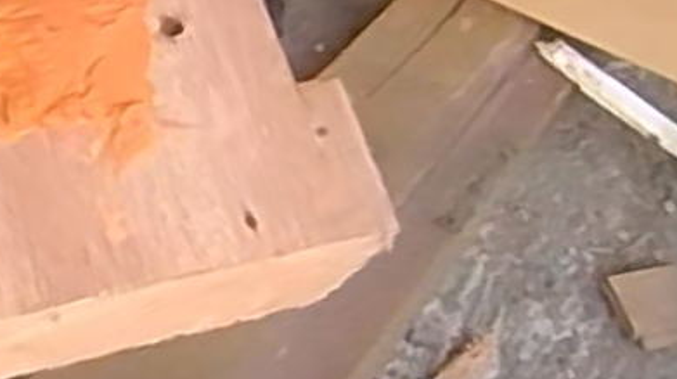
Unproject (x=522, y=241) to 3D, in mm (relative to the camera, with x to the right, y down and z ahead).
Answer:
(108, 30, 731)

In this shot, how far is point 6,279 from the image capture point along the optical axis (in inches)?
10.06

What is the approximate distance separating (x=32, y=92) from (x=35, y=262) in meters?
0.041

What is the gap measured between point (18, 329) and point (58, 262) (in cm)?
1.7

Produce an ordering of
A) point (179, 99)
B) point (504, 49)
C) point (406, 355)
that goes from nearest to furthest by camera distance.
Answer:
point (179, 99) < point (406, 355) < point (504, 49)

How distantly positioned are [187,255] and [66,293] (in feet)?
0.099

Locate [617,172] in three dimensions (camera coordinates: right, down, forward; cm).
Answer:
(17.4, -1.2, 77.4)

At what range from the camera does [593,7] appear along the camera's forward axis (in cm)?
73.3

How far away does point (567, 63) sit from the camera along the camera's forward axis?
74.9 cm

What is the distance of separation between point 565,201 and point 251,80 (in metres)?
0.484

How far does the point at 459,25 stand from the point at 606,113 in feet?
0.367

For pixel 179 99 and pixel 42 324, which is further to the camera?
pixel 179 99

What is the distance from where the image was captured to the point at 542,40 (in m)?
0.750

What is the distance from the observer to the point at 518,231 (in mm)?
734

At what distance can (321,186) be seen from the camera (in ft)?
0.975

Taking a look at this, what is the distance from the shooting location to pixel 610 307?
701mm

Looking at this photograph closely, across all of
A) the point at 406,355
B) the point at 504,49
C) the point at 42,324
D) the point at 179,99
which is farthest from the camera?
the point at 504,49

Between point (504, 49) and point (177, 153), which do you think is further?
point (504, 49)

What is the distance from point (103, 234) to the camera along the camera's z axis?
269mm

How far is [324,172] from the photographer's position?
11.79 inches

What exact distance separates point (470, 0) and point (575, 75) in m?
0.079

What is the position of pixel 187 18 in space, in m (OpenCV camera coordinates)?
(-0.038, -0.044, 0.301)

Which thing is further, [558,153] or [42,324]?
[558,153]
